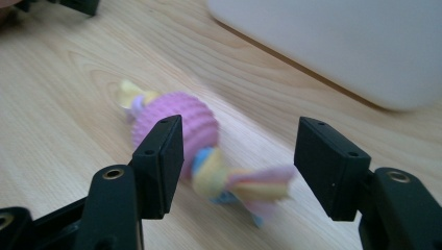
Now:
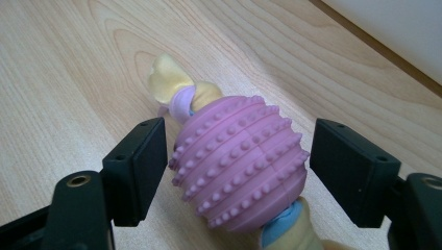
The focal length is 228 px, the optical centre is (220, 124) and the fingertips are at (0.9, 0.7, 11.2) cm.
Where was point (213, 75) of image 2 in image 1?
[165, 91]
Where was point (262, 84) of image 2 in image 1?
[200, 92]
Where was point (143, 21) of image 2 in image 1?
[111, 62]
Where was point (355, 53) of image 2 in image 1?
[263, 62]
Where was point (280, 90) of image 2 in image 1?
[213, 93]
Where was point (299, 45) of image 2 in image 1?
[225, 62]
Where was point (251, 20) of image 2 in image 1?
[190, 50]
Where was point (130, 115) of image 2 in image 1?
[107, 125]
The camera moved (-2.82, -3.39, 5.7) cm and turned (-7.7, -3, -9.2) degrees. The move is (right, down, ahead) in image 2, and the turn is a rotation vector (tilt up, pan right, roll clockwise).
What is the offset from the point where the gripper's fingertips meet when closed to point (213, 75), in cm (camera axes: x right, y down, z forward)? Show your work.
In image 1: (165, 91)
Lens distortion: small
With the camera's turn undone = (165, 91) rotated by (7.7, 3, 9.2) degrees = (184, 52)
Shift in x = 184 − 213 = -29 px
Pixels from centre = 184 − 220 = -36 px
Depth = (focal length × move right − pixels from centre × move ahead) / shift = (228 × (-2.82) − (-36) × 5.7) / (-29) = (-642.96 − (-205.2)) / (-29) = -437.76 / (-29) = 15.1 cm
Right of the camera = (x − centre x) × depth / focal length = (213 − 220) × 15.1 / 228 = -0.5 cm
Down from the camera = (y − centre y) × depth / focal length = (75 − 124) × 15.1 / 228 = -3.2 cm
From the fingertips = (right, down, depth) − fingertips = (-0.5, -3.2, 15.1) − (0.9, 0.7, 11.2) = (-1.4, -3.9, 3.9) cm
Between the fingers? no
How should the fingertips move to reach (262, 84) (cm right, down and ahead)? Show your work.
In image 1: (200, 92)
Lens distortion: small
With the camera's turn undone = (200, 92) rotated by (7.7, 3, 9.2) degrees = (220, 58)
Shift in x = 220 − 262 = -42 px
Pixels from centre = 220 − 220 = 0 px
Depth = (focal length × move right − pixels from centre × move ahead) / shift = (228 × (-2.82) − 0 × 5.7) / (-42) = (-642.96 − 0) / (-42) = -642.96 / (-42) = 15.3 cm
Right of the camera = (x − centre x) × depth / focal length = (262 − 220) × 15.3 / 228 = 2.8 cm
Down from the camera = (y − centre y) × depth / focal length = (84 − 124) × 15.3 / 228 = -2.7 cm
From the fingertips = (right, down, depth) − fingertips = (2.8, -2.7, 15.3) − (0.9, 0.7, 11.2) = (1.9, -3.4, 4.1) cm
Between the fingers? no
